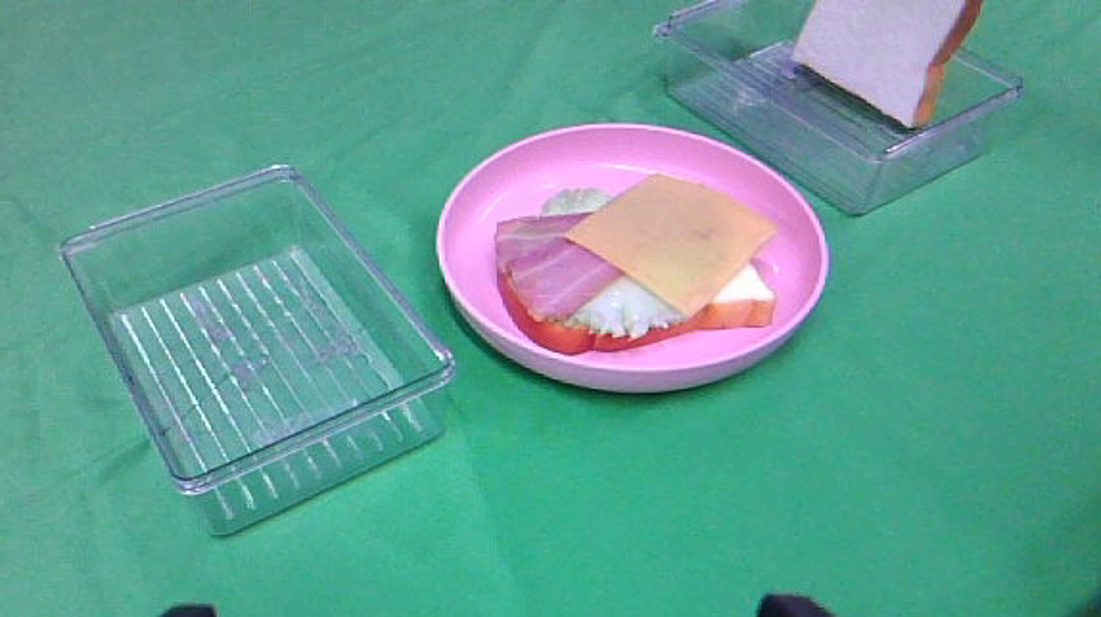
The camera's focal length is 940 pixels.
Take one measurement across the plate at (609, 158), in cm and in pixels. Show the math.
Real size ≈ 20.8 cm
Edge pixels: (438, 257), (827, 257)
Apparent size = 827 - 438 = 389 px
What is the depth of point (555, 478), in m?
0.449
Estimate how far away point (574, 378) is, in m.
0.469
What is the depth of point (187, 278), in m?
0.541
